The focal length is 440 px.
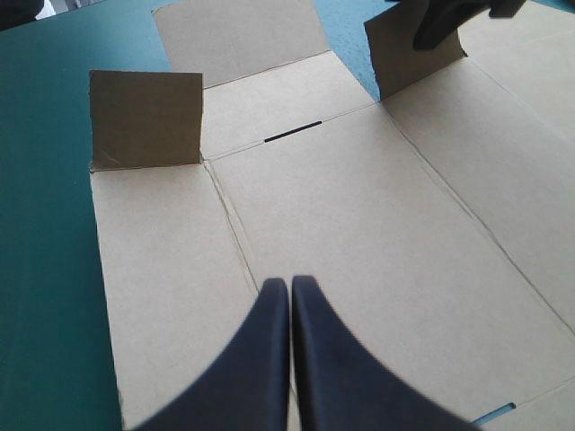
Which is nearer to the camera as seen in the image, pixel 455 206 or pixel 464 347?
pixel 464 347

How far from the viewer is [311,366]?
2.98 inches

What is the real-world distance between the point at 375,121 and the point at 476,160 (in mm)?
96

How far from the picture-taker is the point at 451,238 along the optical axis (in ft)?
1.10

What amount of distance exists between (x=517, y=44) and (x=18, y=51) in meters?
0.59

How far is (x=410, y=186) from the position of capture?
37.0 centimetres

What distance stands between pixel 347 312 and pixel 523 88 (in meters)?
0.29

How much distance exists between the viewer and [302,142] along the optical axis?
16.29 inches

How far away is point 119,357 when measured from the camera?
284 millimetres

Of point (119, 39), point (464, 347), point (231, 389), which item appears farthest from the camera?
point (119, 39)

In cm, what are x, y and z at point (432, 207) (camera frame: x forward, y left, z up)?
(35.4, -11.8, -1.2)

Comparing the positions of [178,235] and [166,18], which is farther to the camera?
[166,18]

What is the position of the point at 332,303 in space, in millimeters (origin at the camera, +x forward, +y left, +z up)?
(313, -34, -78)

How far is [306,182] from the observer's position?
1.257 ft

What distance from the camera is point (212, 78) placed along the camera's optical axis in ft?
1.60

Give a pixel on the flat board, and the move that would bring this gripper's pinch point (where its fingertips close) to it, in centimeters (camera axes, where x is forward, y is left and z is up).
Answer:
[359,215], offset (23.6, -5.9, 1.3)

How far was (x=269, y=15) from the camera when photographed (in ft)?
1.68

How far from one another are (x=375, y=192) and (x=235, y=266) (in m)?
0.13
